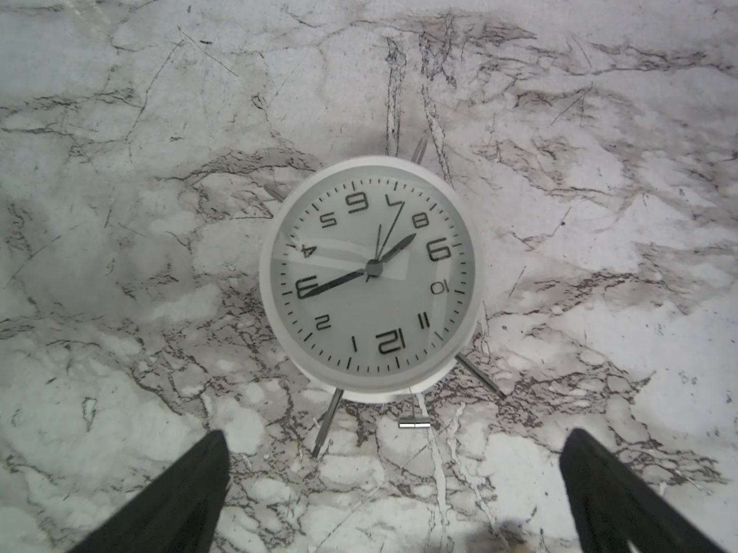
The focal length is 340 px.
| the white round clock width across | 9.6 cm |
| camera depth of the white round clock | 16.2 cm |
